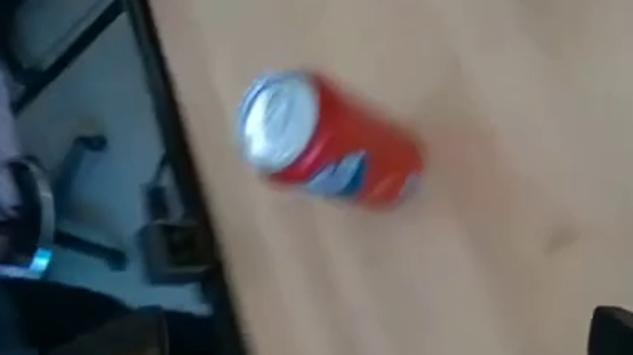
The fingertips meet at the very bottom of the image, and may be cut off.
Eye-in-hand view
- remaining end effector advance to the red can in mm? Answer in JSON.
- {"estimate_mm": 202}
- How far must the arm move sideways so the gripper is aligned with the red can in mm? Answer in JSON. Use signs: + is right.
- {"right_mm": -15}
